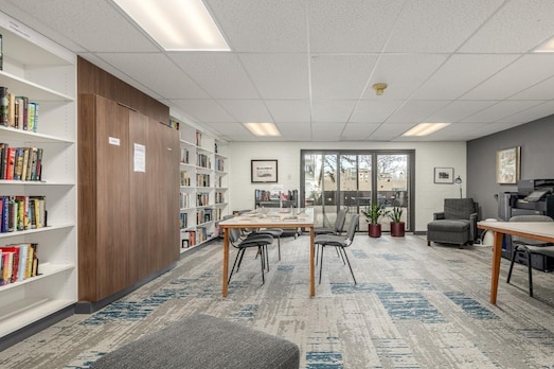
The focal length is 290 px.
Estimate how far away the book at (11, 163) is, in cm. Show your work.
Edge pixels: (11, 147), (9, 180)
Physical span ~ 25.5 cm
Apparent span = sqrt((11 - 9)**2 + (180 - 147)**2) = 33 px
Distance from the camera = focal length * physical span / apparent span = 290 * 25.5 / 33 = 224.1 cm
